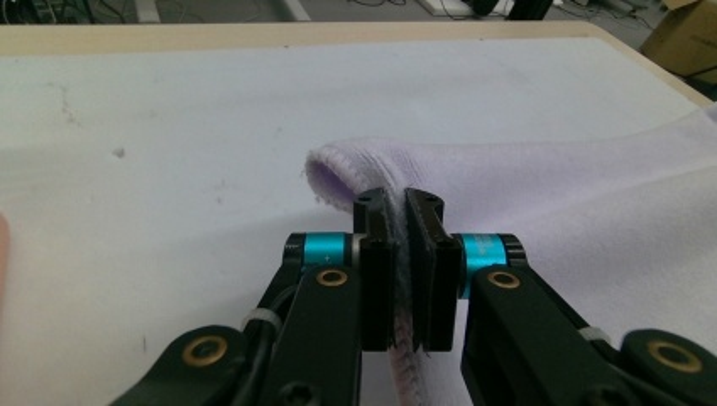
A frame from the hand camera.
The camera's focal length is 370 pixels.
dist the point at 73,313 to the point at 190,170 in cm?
Roughly 8.0 centimeters in a straight line.
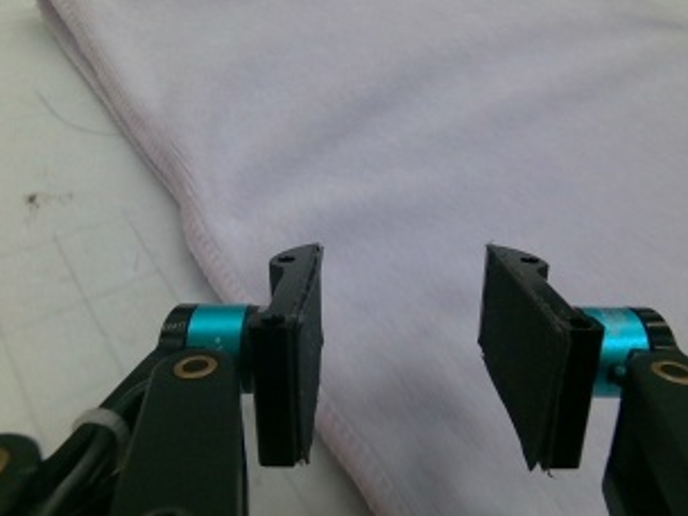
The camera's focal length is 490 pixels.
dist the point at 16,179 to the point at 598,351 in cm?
Roughly 16.2 centimeters in a straight line.
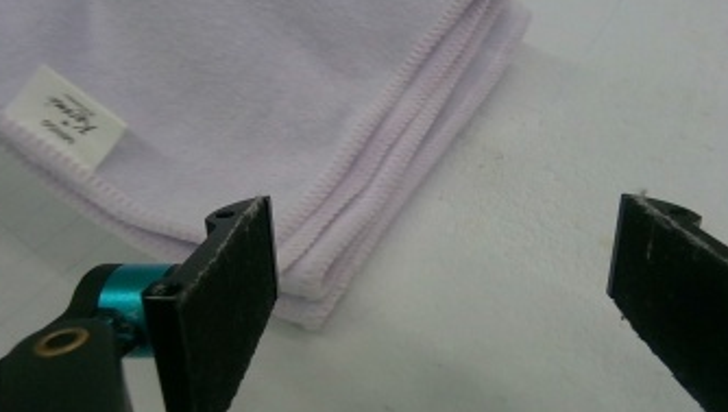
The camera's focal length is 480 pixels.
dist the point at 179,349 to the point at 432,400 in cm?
Roughly 9.5 centimeters in a straight line.
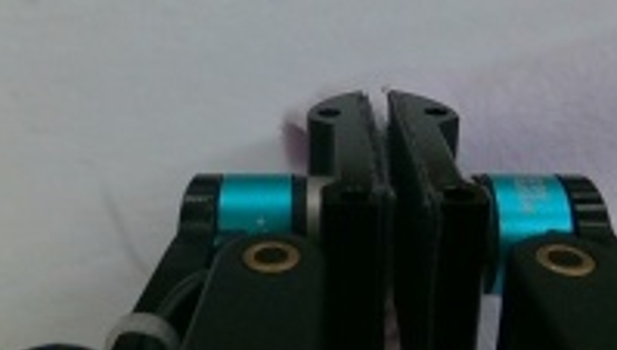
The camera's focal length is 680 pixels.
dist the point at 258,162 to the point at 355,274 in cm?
Roughly 6.1 centimeters in a straight line.
